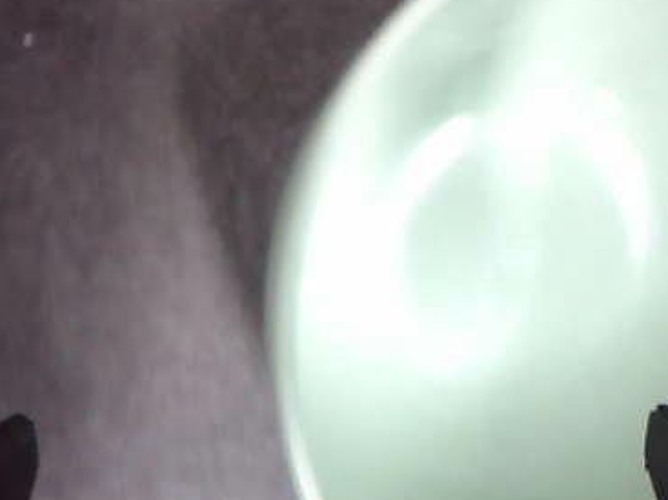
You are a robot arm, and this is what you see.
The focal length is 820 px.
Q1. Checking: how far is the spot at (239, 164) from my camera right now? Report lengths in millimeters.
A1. Roughly 172 mm from the viewpoint.

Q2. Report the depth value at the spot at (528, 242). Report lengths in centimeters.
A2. Roughly 19.4 cm.

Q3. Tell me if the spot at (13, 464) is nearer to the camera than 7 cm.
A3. No.

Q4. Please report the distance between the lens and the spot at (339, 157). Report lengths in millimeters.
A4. Roughly 169 mm.

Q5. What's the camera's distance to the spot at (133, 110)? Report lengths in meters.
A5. 0.164 m.

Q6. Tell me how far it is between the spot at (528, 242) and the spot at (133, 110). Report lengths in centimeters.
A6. It comes to 9.4 cm.

